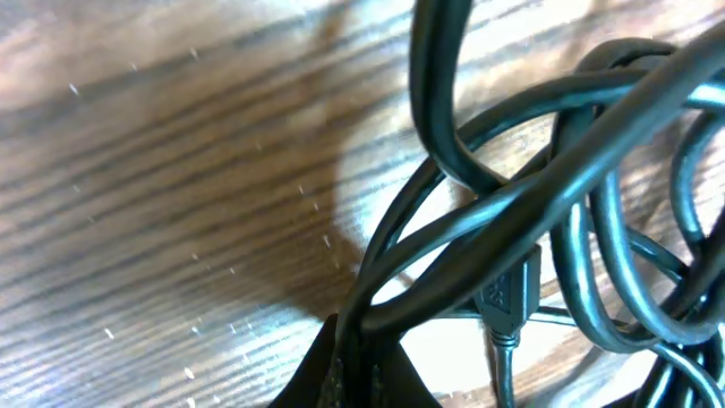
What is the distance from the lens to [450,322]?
0.109 meters

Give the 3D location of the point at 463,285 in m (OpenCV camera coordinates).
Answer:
(0.017, 0.014, 0.063)

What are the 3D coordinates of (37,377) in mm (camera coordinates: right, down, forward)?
(-82, 44, 92)

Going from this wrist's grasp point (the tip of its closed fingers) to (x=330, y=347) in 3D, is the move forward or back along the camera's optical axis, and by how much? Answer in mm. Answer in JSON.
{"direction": "back", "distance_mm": 20}

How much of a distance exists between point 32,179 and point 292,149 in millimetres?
54

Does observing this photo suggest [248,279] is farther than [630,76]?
Yes

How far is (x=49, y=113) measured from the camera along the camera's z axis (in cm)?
7.2

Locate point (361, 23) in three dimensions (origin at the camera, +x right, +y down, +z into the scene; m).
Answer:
(0.000, -0.038, 0.076)

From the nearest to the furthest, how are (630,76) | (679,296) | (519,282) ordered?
(630,76)
(519,282)
(679,296)

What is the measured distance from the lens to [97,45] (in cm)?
7.0

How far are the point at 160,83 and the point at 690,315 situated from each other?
0.149 metres

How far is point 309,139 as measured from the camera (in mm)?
83

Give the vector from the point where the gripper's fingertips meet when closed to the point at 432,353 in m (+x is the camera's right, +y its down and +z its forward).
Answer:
(0.022, 0.012, 0.017)

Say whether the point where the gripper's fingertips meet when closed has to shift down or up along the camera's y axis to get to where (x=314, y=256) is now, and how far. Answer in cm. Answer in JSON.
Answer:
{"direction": "up", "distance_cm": 2.0}

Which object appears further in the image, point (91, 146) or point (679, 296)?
point (679, 296)

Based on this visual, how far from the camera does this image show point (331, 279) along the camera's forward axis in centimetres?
9.7

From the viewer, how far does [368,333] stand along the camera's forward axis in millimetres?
75

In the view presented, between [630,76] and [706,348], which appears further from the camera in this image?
[706,348]

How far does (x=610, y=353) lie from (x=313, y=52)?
0.138 meters

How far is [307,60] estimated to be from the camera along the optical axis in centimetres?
7.7

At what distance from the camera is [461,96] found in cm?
8.6

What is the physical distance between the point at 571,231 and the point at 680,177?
0.207 ft

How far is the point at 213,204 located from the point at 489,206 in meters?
0.060

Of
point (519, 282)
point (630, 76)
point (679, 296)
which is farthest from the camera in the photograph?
point (679, 296)

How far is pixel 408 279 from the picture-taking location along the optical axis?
0.099 m

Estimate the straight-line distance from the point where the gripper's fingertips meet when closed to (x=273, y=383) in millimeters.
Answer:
33

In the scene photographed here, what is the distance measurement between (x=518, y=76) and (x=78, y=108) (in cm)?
9.5
